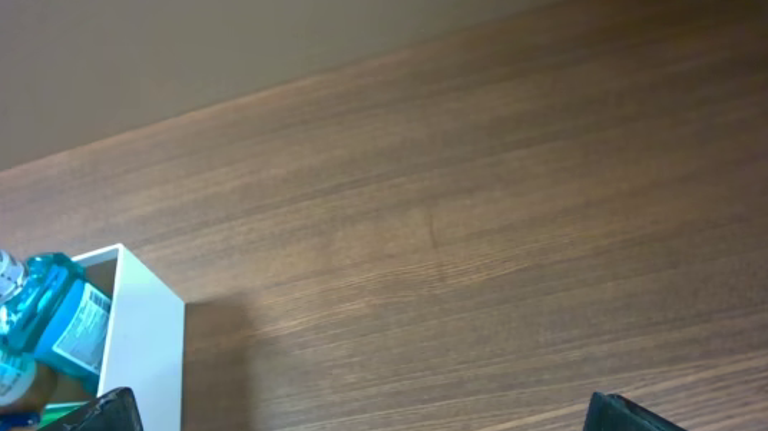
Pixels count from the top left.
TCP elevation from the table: 26.4 cm.
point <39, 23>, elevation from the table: 16.4 cm.
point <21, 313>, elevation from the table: 13.1 cm.
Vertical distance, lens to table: 35.9 cm.
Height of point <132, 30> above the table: 12.7 cm.
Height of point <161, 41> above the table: 10.5 cm.
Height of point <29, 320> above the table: 12.4 cm.
